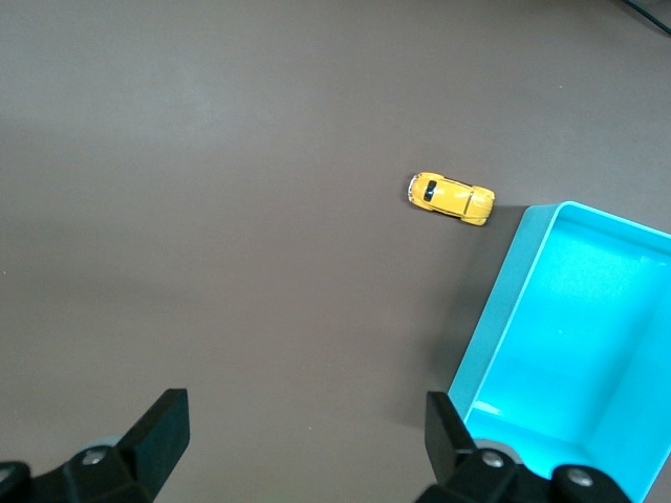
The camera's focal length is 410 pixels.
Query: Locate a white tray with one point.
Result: The camera can't see the white tray from here.
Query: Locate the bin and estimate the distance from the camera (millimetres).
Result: (587, 326), 554 millimetres
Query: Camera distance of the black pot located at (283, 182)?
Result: I can't answer that: there isn't a black pot in the photo.
